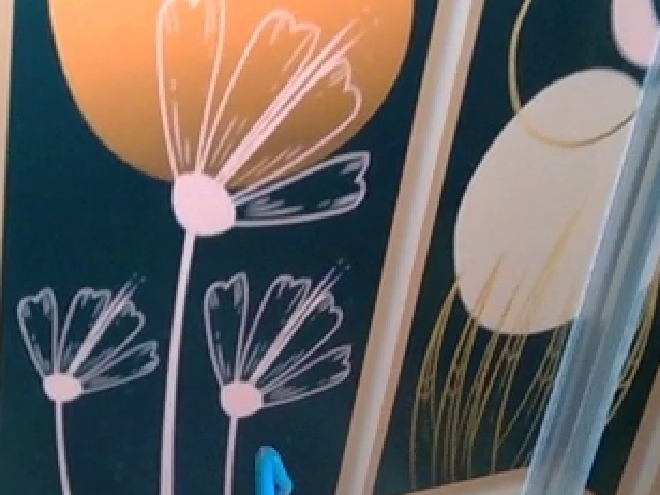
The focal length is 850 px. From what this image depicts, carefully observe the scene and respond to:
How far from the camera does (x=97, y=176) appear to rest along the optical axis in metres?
0.53

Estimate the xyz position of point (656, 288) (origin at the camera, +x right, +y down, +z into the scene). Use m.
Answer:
(0.306, 0.038, 0.830)

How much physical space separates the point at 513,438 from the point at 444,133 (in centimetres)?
36.0

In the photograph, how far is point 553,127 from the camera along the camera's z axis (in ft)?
2.45

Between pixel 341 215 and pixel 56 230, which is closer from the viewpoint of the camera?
pixel 56 230

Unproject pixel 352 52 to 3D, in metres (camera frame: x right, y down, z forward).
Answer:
(0.015, -0.138, 0.605)

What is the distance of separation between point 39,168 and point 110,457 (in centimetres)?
23.3

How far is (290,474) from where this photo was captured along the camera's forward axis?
724 millimetres

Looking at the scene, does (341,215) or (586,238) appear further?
(586,238)

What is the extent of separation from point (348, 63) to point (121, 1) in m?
0.17

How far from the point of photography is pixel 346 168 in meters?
0.64

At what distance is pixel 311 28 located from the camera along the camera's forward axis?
58.0 cm

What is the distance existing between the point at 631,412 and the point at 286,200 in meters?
0.45

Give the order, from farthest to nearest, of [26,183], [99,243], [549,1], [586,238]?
1. [586,238]
2. [549,1]
3. [99,243]
4. [26,183]

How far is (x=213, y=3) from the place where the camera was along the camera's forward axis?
0.53 metres

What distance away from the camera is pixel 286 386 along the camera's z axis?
68.7cm

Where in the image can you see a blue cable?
[268, 485]

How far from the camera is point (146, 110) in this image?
535 millimetres
